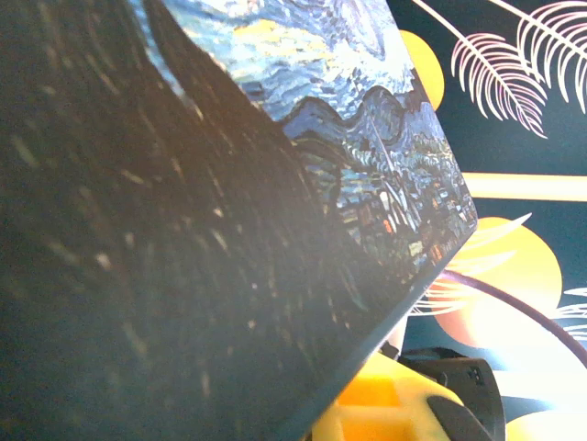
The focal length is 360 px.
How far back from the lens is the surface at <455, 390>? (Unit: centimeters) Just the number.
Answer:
23.6
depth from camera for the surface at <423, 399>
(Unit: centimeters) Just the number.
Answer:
6.2
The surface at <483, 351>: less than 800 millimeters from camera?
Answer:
yes
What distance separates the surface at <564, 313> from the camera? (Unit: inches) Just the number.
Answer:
24.6
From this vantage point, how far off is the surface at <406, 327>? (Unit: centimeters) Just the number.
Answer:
65.7
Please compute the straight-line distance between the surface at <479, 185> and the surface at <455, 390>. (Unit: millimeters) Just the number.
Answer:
484
